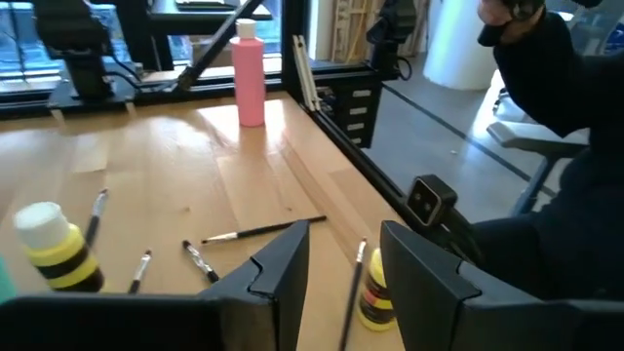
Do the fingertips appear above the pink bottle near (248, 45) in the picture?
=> No.
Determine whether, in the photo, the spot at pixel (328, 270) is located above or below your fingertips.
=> The spot at pixel (328, 270) appears below the fingertips in the photo.
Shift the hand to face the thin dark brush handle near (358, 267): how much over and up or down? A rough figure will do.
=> Right by 1 inch; down by 5 inches.
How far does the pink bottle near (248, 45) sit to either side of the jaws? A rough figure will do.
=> Left by 4 inches.
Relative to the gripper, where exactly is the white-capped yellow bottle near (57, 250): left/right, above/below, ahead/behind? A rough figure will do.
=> Left by 8 inches; down by 3 inches; forward by 4 inches.
